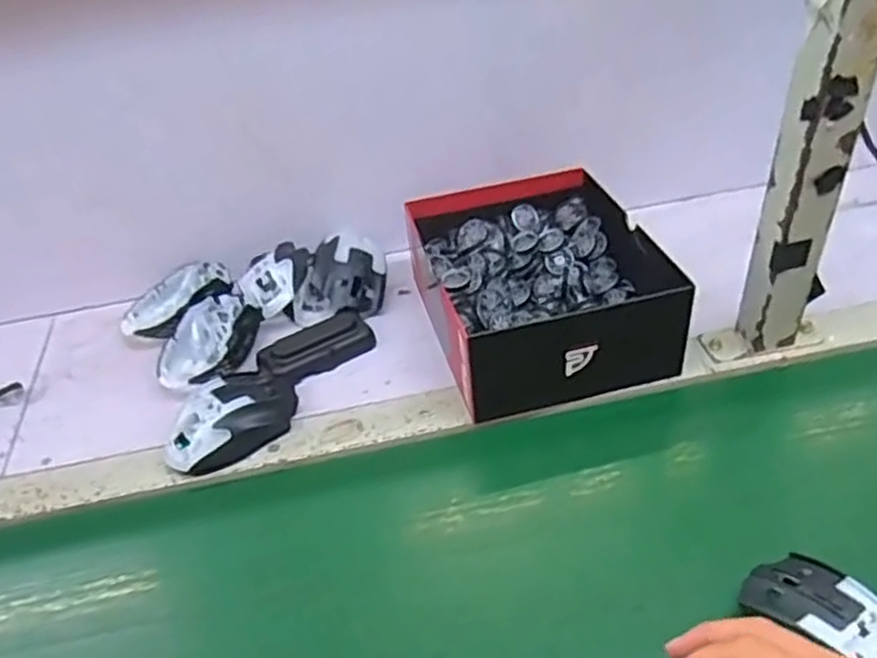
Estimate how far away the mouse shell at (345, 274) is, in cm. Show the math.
Edges: (336, 232), (335, 314)
Real span ≈ 8.3 cm
Span in pixels = √((336 - 335)² + (314 - 232)²) = 82 px
Focal length ≈ 730 px
Distance from the camera = focal length · real span / span in pixels = 730 · 8.3 / 82 = 73.9 cm
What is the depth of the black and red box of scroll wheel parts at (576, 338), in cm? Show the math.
Edges: (438, 340), (692, 280)
Real span ≈ 23.7 cm
Span in pixels = √((692 - 438)² + (340 - 280)²) = 261 px
Distance from the camera = focal length · real span / span in pixels = 730 · 23.7 / 261 = 66.3 cm
